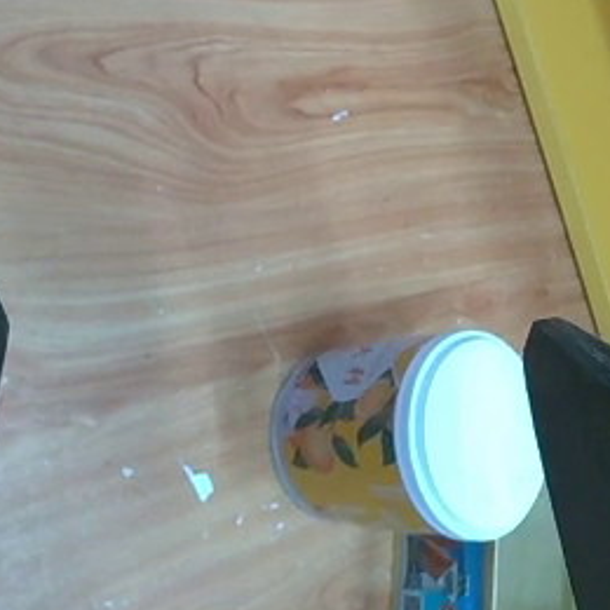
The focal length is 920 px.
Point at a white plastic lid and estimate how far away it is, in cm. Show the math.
Pixel: (468, 446)
Opposite edges: (446, 336), (485, 541)
Span in the image = √((485 - 446)² + (541 - 336)²) = 209 px
True span ≈ 6.4 cm
Distance from the camera = focal length × true span / span in the image = 920 × 6.4 / 209 = 28.2 cm
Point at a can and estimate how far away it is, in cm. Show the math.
Pixel: (400, 435)
Opposite edges: (394, 338), (414, 531)
Span in the image = √((414 - 394)² + (531 - 338)²) = 194 px
True span ≈ 6.2 cm
Distance from the camera = focal length × true span / span in the image = 920 × 6.2 / 194 = 29.4 cm
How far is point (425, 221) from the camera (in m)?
0.40
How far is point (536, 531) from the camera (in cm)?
33.6
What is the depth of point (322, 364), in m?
0.33
